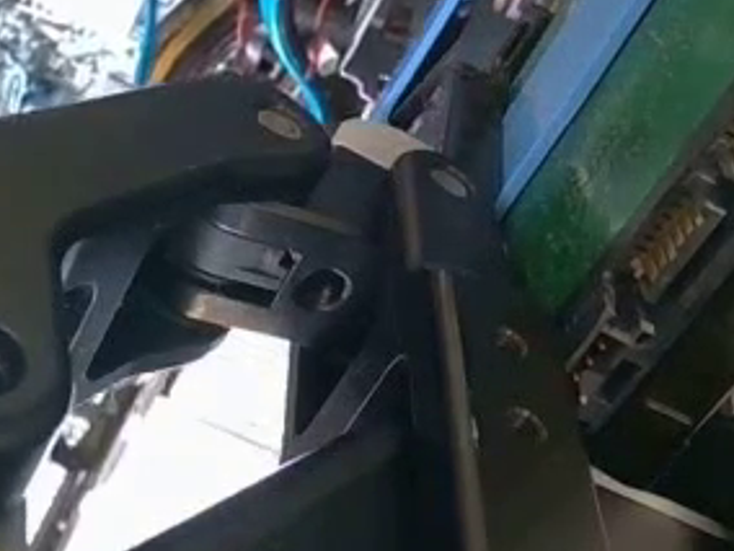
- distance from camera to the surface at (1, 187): 9 cm.
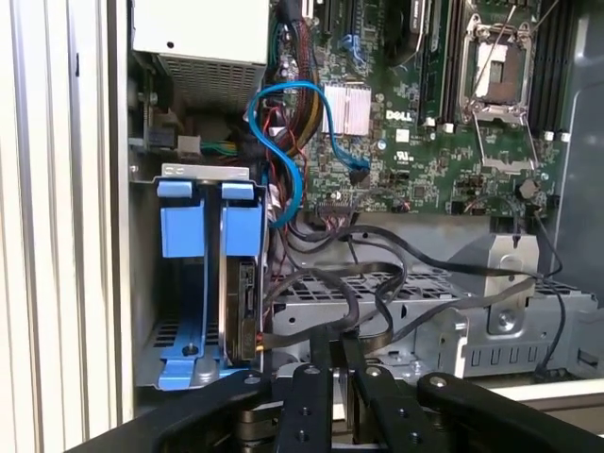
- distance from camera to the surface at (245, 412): 10 cm.
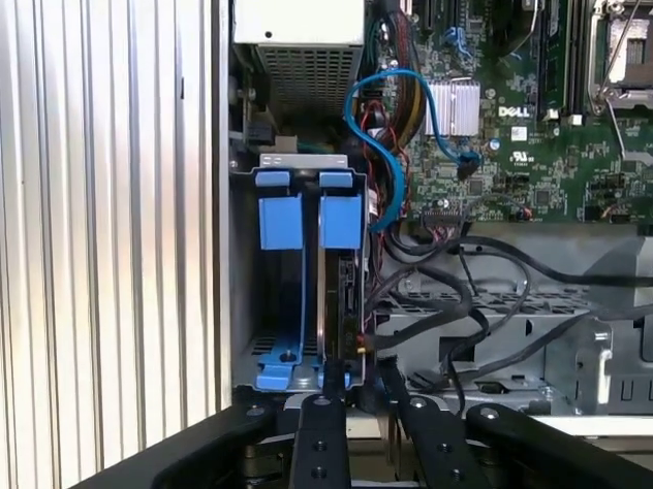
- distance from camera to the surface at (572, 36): 32 cm.
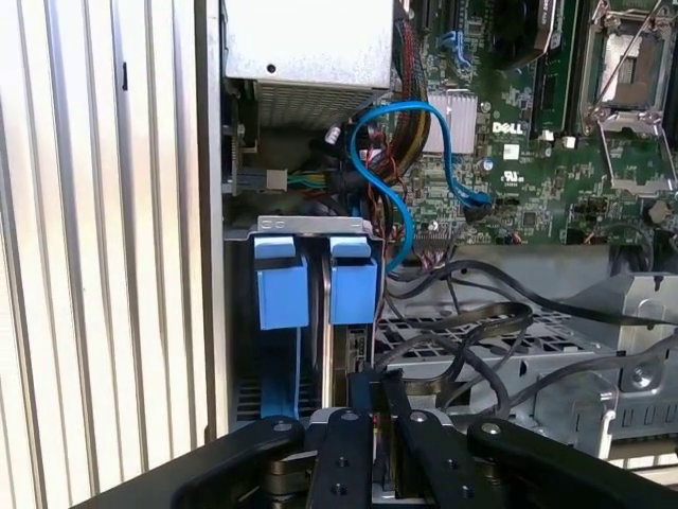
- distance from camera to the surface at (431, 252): 33 cm.
